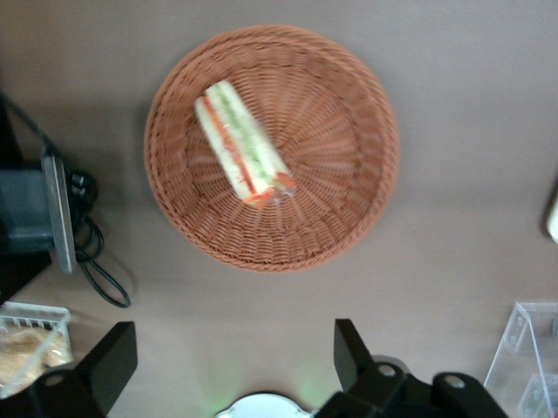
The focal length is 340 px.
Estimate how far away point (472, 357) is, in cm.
59.0
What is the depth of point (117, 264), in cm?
52.4
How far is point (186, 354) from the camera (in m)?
0.605
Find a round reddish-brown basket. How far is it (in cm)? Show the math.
Location: (320, 104)
Edges: (145, 148), (398, 148)
Size in pixels = 398 - 145 = 253 px
True size ≈ 28.6 cm
Distance = focal length × true size / size in pixels = 340 × 28.6 / 253 = 38.4 cm
